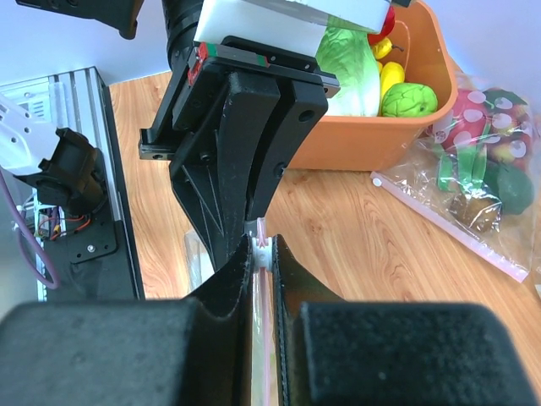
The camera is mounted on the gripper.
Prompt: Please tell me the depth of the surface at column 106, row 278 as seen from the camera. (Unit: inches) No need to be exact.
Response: 19 in

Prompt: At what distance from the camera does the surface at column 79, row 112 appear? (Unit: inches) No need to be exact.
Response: 24 in

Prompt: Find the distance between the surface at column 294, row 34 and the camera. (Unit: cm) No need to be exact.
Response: 14 cm

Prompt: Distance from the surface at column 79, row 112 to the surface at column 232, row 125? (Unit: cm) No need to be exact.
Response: 60 cm

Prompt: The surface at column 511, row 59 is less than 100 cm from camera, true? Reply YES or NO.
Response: YES

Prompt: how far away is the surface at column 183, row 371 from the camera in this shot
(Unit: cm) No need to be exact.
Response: 3 cm

